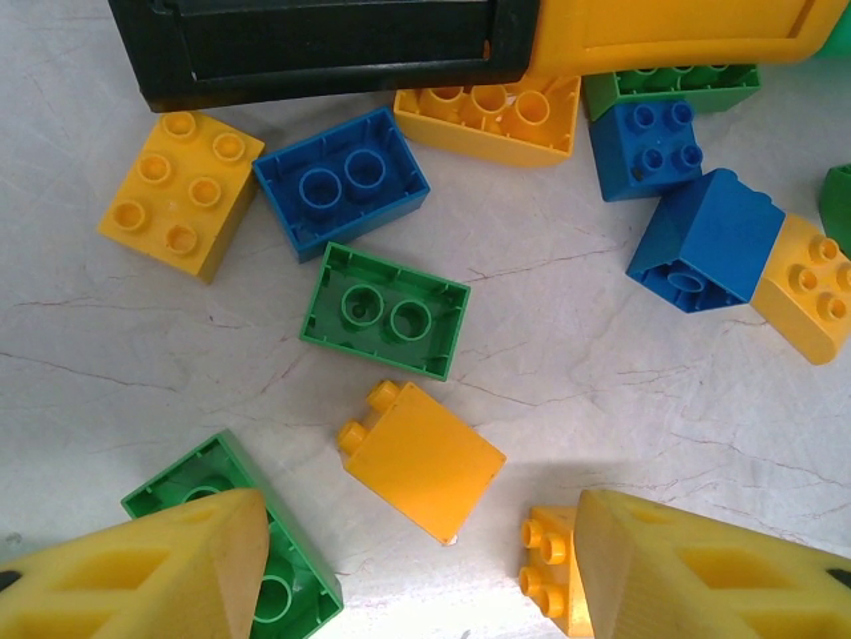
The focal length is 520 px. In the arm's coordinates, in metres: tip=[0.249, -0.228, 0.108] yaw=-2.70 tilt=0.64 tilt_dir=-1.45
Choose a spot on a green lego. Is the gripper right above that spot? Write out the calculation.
Green lego: at (376, 309)
Where the gripper would land: (373, 474)
Error right in the image ≈ 0.003 m
Error up in the image ≈ 0.051 m
Image right, in the arm's axes = (cos(yaw), sin(yaw)) = (cos(-2.70), sin(-2.70)) = (-0.904, -0.427)
Image up, in the arm's axes = (-sin(yaw), cos(yaw)) = (0.427, -0.904)
Move = error right · image right + error up · image up = 0.003 · (-0.904, -0.427) + 0.051 · (0.427, -0.904) = (0.019, -0.047) m
Target = tip + move = (0.249, -0.228) + (0.019, -0.047) = (0.268, -0.275) m
Distance to move = √(0.019² + (-0.047)²) = 0.051 m
Lined up (within 0.02 m)? 0.051 ≥ 0.02, so no
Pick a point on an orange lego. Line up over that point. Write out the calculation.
Orange lego: at (178, 207)
Where the gripper would land: (373, 474)
Error right in the image ≈ -0.059 m
Error up in the image ≈ 0.080 m
Image right, in the arm's axes = (cos(yaw), sin(yaw)) = (cos(-2.70), sin(-2.70)) = (-0.904, -0.427)
Image up, in the arm's axes = (-sin(yaw), cos(yaw)) = (0.427, -0.904)
Move = error right · image right + error up · image up = -0.059 · (-0.904, -0.427) + 0.080 · (0.427, -0.904) = (0.087, -0.047) m
Target = tip + move = (0.249, -0.228) + (0.087, -0.047) = (0.336, -0.275) m
Distance to move = √(0.087² + (-0.047)²) = 0.099 m
Lined up to begin with (within 0.02 m)? 0.099 ≥ 0.02, so no
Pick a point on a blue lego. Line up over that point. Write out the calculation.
Blue lego: at (353, 179)
Where the gripper would land: (373, 474)
Error right in the image ≈ -0.005 m
Error up in the image ≈ 0.095 m
Image right, in the arm's axes = (cos(yaw), sin(yaw)) = (cos(-2.70), sin(-2.70)) = (-0.904, -0.427)
Image up, in the arm's axes = (-sin(yaw), cos(yaw)) = (0.427, -0.904)
Move = error right · image right + error up · image up = -0.005 · (-0.904, -0.427) + 0.095 · (0.427, -0.904) = (0.045, -0.084) m
Target = tip + move = (0.249, -0.228) + (0.045, -0.084) = (0.294, -0.312) m
Distance to move = √(0.045² + (-0.084)²) = 0.095 m
Lined up to begin with (within 0.02 m)? 0.095 ≥ 0.02, so no
